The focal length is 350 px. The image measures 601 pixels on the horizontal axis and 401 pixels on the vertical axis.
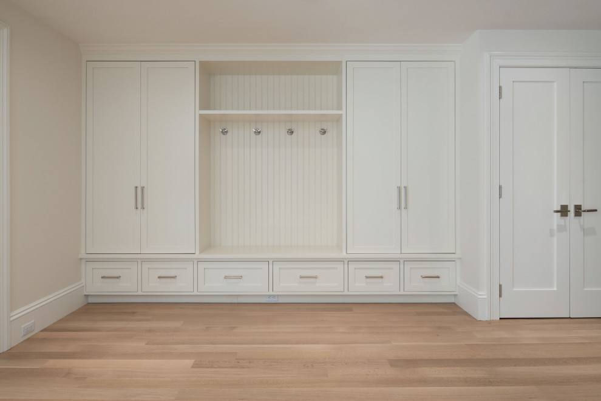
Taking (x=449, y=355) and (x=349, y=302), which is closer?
(x=449, y=355)

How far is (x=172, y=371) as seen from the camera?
2150 millimetres

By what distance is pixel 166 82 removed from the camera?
336 centimetres

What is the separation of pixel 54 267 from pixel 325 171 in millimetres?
2695

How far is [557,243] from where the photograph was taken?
300cm

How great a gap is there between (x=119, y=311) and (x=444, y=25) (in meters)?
3.83

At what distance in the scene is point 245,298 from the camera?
3.47 meters

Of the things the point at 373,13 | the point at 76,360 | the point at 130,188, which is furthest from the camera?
the point at 130,188

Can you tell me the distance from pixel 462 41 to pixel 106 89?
11.2ft

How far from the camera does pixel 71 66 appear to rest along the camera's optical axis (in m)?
3.20

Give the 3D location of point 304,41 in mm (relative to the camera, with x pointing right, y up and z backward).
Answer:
(37, 1498, -3285)

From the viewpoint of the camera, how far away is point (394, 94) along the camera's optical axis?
133 inches

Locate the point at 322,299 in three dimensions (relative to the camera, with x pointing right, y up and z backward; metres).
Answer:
(0.22, -0.99, -3.48)

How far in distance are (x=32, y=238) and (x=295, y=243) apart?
237cm

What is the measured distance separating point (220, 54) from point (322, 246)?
7.33 ft

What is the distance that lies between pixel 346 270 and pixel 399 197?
88 centimetres

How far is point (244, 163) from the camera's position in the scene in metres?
3.86

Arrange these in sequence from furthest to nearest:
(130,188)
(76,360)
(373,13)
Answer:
(130,188)
(373,13)
(76,360)

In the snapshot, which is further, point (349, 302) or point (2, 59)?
point (349, 302)

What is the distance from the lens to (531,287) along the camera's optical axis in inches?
119

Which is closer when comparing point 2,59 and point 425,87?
point 2,59

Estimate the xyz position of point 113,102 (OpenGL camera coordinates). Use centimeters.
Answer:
(-180, 94, -336)

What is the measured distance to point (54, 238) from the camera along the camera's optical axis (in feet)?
9.79
